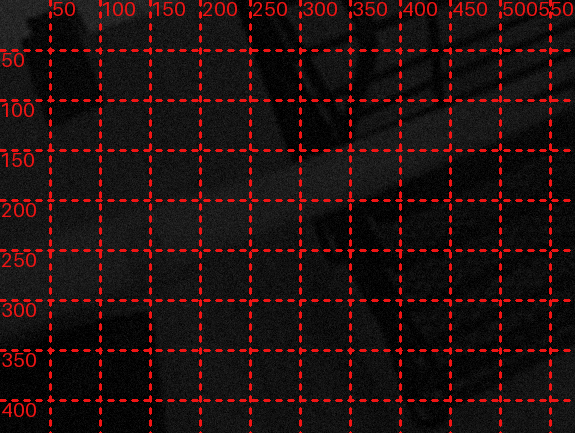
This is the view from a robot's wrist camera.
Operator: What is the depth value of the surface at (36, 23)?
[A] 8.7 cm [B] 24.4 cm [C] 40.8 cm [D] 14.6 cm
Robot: [C] 40.8 cm
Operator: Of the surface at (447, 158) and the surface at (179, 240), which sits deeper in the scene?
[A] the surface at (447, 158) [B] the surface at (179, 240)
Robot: [A] the surface at (447, 158)
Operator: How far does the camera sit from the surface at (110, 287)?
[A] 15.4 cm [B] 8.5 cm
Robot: [B] 8.5 cm
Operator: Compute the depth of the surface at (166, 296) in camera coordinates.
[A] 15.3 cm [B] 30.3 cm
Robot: [B] 30.3 cm
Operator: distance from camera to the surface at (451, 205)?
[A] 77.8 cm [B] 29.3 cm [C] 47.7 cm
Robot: [B] 29.3 cm
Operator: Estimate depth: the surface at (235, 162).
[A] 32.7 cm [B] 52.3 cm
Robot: [A] 32.7 cm
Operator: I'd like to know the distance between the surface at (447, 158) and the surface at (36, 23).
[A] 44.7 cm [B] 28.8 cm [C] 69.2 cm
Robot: [B] 28.8 cm
